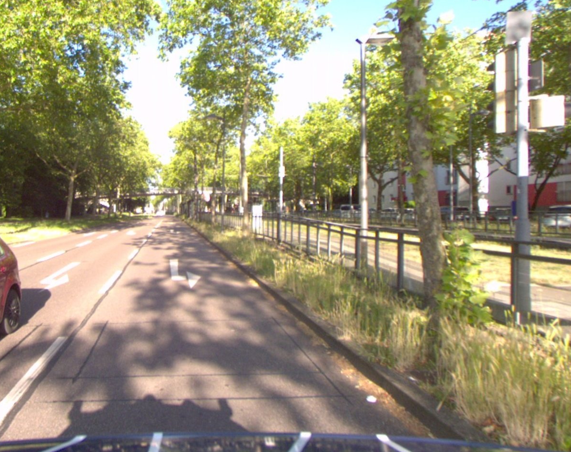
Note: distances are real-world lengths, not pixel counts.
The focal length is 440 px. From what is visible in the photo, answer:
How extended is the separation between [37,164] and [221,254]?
1656 inches

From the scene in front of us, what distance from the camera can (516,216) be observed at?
6.63 m

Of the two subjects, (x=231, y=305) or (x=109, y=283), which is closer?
(x=231, y=305)

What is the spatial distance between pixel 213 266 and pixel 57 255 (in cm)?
714

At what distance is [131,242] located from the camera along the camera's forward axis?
21.0m

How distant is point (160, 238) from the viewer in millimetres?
23394

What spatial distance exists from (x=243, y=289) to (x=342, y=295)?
2512mm

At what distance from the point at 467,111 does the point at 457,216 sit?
21.2 metres

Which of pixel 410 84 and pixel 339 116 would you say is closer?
pixel 410 84

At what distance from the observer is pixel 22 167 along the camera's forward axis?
131 feet

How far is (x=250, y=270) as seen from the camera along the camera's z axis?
10672 millimetres

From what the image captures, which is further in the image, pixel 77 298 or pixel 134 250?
pixel 134 250

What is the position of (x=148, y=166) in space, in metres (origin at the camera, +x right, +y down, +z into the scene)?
(-19.47, -8.27, 58.31)

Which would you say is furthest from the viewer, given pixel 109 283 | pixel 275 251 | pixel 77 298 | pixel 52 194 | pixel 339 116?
pixel 52 194

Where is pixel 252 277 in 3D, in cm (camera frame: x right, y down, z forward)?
(-85, 112, 960)

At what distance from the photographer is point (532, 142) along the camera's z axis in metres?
6.59

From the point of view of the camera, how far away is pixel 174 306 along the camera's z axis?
7.39m

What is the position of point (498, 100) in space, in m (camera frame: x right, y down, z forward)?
(2.59, -1.66, 6.76)

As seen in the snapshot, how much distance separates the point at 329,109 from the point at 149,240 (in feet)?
88.6

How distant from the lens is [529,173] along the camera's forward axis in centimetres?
655

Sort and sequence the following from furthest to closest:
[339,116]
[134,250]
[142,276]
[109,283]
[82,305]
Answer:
1. [339,116]
2. [134,250]
3. [142,276]
4. [109,283]
5. [82,305]

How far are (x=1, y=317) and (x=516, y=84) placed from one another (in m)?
7.18

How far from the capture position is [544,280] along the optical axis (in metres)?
4.66
